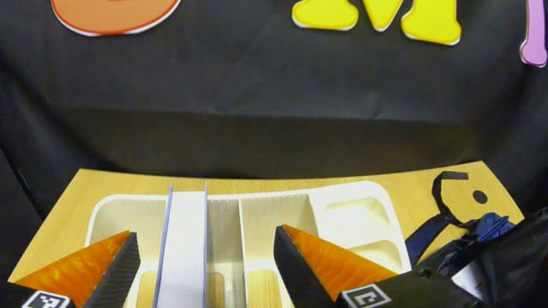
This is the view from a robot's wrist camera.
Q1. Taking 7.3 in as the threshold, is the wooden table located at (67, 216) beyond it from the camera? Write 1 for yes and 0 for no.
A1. 1

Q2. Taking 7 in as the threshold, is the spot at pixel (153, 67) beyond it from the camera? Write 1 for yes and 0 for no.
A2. 1

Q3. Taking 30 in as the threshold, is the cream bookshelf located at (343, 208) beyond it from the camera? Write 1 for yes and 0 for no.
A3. 0

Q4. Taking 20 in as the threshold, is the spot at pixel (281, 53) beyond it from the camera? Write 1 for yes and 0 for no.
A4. 0

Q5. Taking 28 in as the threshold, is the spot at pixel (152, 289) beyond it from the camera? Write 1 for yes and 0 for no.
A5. 0

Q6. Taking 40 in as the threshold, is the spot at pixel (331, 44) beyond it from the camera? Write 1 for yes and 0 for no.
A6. 0

